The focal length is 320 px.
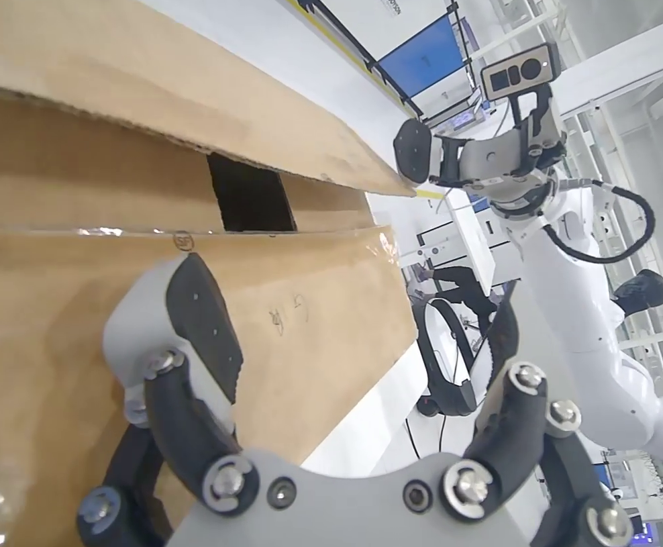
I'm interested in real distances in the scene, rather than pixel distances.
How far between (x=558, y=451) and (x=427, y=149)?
273 millimetres

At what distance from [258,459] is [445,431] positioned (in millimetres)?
2599

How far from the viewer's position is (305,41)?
7.537ft

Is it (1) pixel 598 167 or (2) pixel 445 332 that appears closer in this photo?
(2) pixel 445 332

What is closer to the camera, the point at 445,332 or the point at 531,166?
the point at 531,166

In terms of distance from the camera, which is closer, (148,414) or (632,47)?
(148,414)

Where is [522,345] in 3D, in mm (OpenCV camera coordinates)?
(54, 21, 88)

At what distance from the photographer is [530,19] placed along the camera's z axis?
5.886 m

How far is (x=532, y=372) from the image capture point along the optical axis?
0.077 meters

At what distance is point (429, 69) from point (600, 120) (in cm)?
539.0

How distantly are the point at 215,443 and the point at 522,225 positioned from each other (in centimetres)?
37.6

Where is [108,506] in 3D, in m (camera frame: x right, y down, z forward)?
(-0.049, 0.051, 0.068)

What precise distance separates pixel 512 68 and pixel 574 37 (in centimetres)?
839.8

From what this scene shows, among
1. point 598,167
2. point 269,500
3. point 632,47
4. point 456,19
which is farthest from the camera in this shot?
point 598,167

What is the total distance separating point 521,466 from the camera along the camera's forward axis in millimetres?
63

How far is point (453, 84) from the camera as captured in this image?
4.487m

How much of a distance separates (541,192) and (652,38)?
737.5 cm

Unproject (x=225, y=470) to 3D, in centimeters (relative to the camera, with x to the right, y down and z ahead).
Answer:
(-2.0, 3.7, 6.0)

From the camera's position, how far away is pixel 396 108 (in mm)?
4145

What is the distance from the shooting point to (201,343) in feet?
0.299

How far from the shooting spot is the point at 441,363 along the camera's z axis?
179.2cm

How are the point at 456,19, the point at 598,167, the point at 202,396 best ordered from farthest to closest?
the point at 598,167 > the point at 456,19 > the point at 202,396

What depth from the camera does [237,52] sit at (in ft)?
5.052
